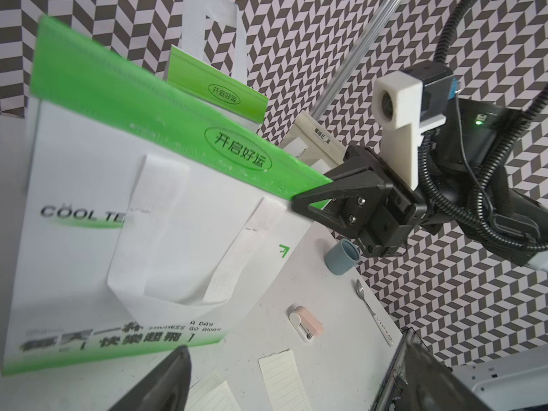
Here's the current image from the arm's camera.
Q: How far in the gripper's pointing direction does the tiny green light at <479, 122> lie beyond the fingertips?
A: 17.1 centimeters ahead.
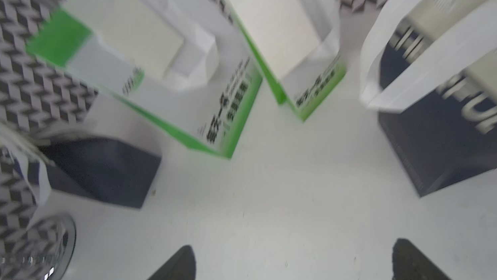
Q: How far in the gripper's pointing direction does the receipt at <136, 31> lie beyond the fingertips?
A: 24.5 centimeters ahead.
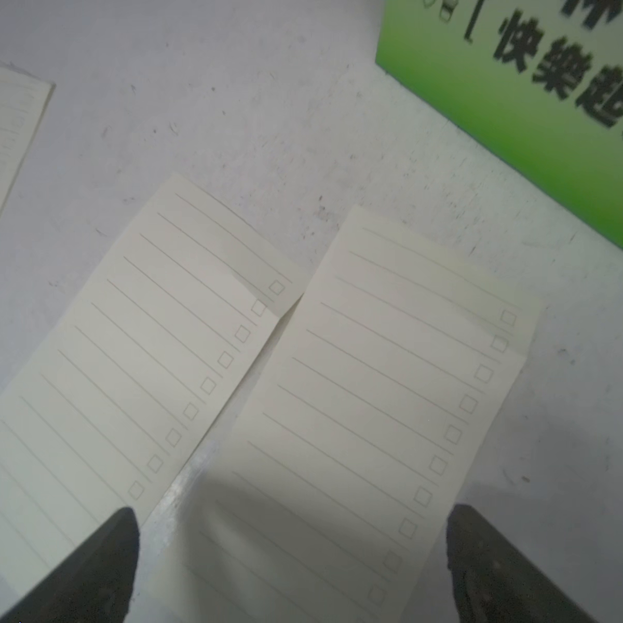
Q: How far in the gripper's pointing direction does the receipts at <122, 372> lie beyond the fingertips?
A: 4.1 centimeters ahead.
